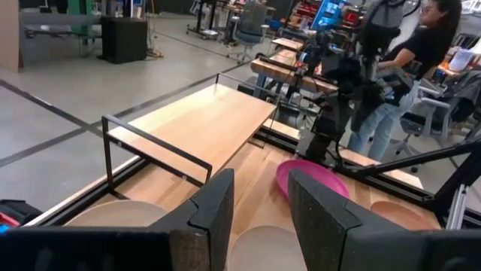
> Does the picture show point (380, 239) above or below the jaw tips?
In the picture, point (380, 239) is below the jaw tips.
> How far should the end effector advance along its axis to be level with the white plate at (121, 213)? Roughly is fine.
That'd be 26 centimetres.
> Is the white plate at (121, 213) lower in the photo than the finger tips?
Yes.
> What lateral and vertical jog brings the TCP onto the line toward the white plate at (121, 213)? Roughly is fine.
I'd say 23 centimetres left and 22 centimetres down.
